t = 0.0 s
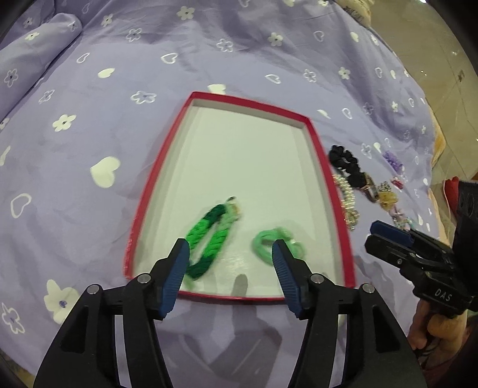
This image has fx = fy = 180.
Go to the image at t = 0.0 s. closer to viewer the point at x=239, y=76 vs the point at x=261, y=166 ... point at x=261, y=166
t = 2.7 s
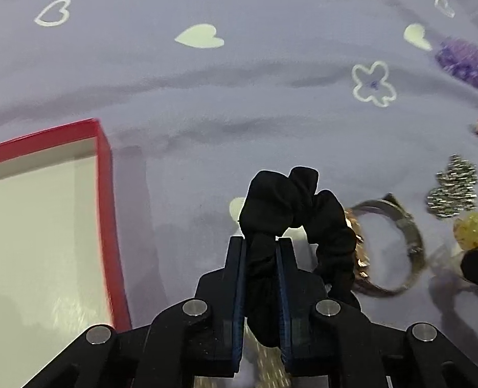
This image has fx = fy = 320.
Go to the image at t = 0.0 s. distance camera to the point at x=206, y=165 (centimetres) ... 22
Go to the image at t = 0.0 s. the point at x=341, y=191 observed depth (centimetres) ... 26
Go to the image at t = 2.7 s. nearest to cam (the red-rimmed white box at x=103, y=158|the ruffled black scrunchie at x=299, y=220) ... ruffled black scrunchie
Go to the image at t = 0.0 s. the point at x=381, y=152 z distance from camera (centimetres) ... 41
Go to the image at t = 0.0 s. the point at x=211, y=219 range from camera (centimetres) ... 17
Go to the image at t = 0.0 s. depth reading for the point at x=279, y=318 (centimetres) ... 13
